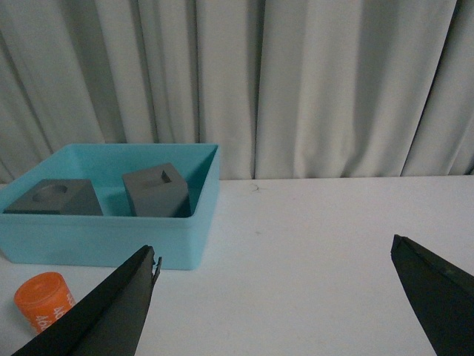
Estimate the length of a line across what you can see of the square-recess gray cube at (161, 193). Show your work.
Physical span: about 9.5 cm
Edges: (129, 202), (187, 187)
Apparent span = sqrt((187 - 129)^2 + (202 - 187)^2) = 60 px
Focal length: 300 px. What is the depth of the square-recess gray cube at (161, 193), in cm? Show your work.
Distance from the camera = focal length * physical span / apparent span = 300 * 9.5 / 60 = 47.5 cm
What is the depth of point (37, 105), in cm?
56.0
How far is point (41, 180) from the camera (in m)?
0.52
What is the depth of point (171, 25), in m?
0.47
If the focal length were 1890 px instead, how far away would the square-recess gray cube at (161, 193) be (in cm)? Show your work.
Distance from the camera = focal length * physical span / apparent span = 1890 * 9.5 / 60 = 299.2 cm
